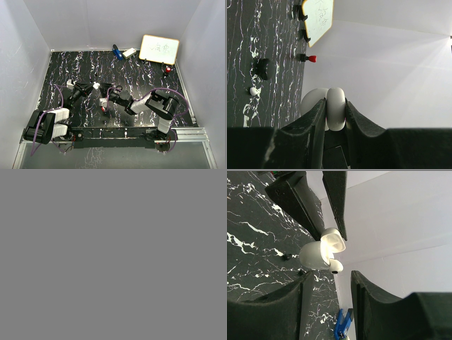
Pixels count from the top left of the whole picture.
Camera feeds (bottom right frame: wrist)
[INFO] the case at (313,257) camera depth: 133 mm
